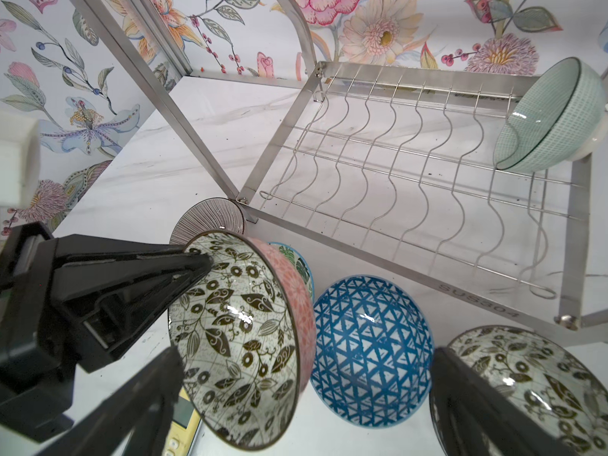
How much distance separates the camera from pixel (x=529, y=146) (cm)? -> 29.5 cm
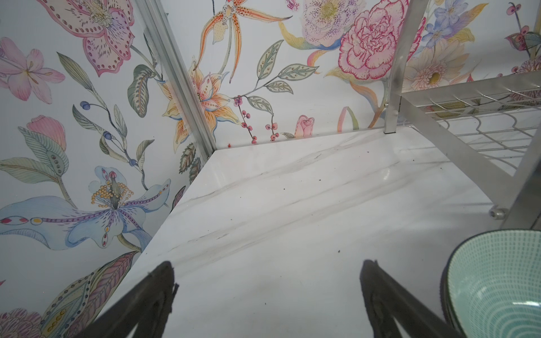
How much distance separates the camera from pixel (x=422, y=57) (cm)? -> 38.9 cm
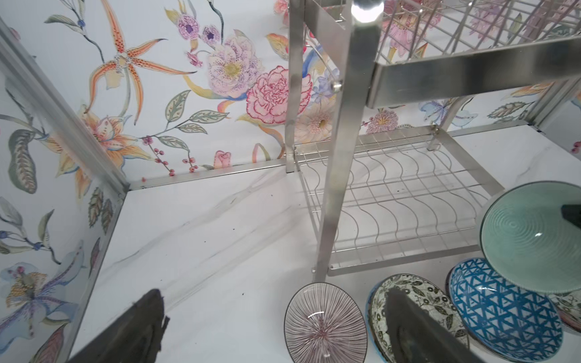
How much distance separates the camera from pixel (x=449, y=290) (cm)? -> 34.6 cm
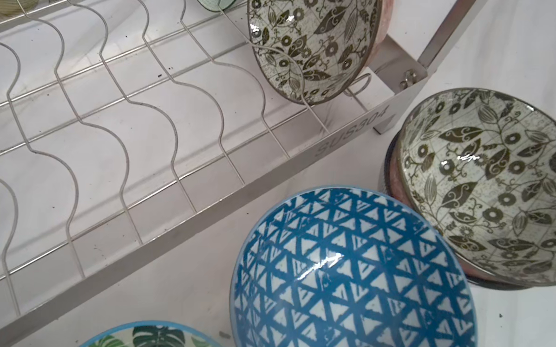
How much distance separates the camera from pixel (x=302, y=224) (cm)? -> 19.7 cm
